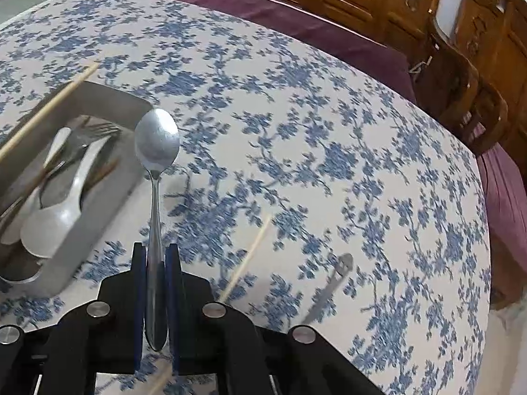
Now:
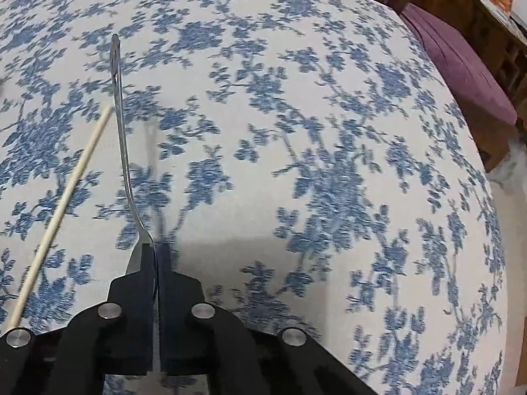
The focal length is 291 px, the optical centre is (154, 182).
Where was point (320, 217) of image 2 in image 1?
[375, 346]
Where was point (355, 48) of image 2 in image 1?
[438, 205]
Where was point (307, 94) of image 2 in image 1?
[398, 247]
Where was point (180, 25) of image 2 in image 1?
[326, 142]
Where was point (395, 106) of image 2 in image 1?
[447, 268]
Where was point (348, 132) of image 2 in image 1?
[412, 288]
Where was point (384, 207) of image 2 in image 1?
[411, 347]
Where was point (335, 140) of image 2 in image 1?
[402, 292]
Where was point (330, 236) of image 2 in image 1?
[375, 360]
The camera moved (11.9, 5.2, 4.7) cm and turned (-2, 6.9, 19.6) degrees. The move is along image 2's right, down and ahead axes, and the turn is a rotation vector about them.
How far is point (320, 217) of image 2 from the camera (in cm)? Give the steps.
In image 1: (375, 346)
Lens distortion: too large to triangulate
Depth by eye ≈ 16.6 cm
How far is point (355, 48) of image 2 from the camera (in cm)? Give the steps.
In image 1: (438, 205)
Lens distortion: too large to triangulate
Depth by eye ≈ 26.2 cm
